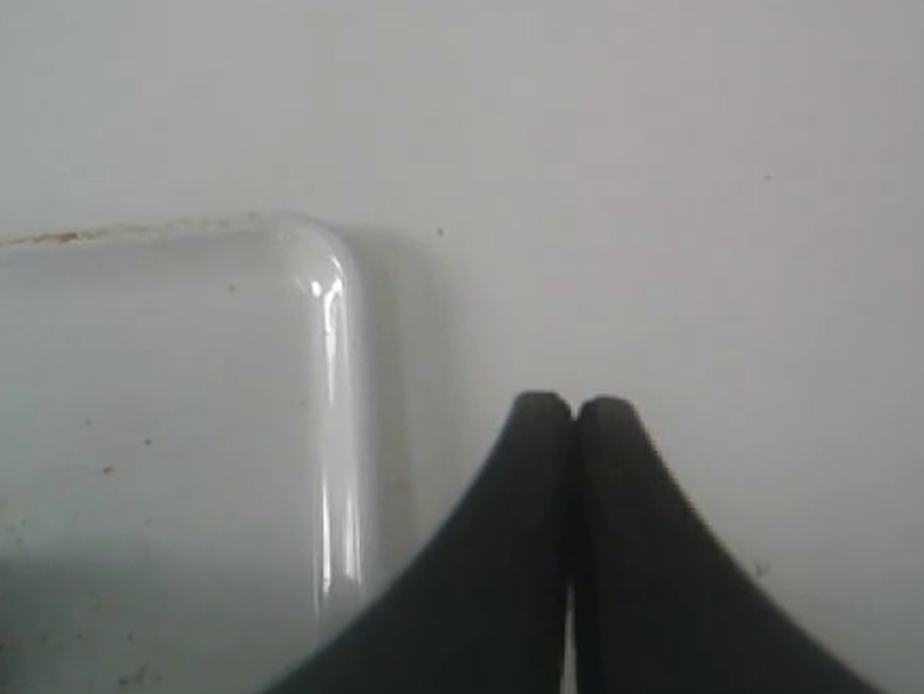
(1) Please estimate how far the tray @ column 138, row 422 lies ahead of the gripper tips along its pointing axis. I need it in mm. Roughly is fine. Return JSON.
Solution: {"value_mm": 158}
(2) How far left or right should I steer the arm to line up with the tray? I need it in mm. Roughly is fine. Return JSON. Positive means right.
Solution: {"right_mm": -122}
